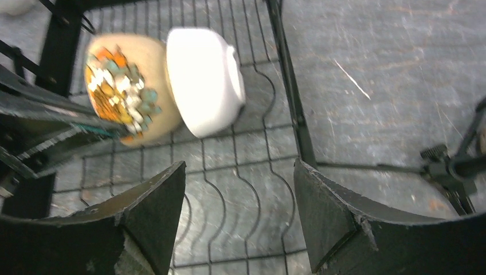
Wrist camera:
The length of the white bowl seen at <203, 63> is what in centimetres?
9.8
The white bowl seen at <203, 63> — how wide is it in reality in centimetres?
6.3
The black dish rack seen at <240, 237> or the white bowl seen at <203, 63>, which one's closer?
white bowl
